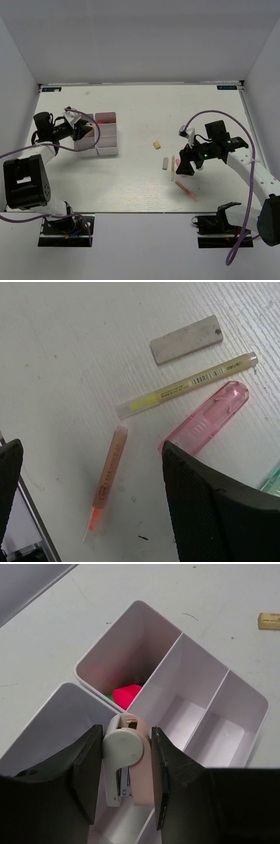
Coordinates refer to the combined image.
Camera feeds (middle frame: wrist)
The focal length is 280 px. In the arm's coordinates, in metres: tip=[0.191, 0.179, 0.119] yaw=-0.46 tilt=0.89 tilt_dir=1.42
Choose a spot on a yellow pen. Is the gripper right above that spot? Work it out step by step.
Yellow pen: at (189, 384)
Going straight down, the gripper lands at: (139, 428)
Gap right in the picture ≈ 0.044 m
Gap up in the picture ≈ 0.038 m
Picture right, in the arm's axes = (cos(yaw), sin(yaw)) = (cos(-0.46), sin(-0.46)) = (0.896, -0.444)
Picture up, in the arm's axes = (-sin(yaw), cos(yaw)) = (0.444, 0.896)
Move = gap right * picture right + gap up * picture up = 0.044 * (0.896, -0.444) + 0.038 * (0.444, 0.896) = (0.056, 0.015) m
Target = tip + move = (0.191, 0.179) + (0.056, 0.015) = (0.247, 0.194) m
Distance to move = sqrt(0.056^2 + 0.015^2) = 0.058 m
Lined up (within 0.02 m)? 0.058 >= 0.02, so no
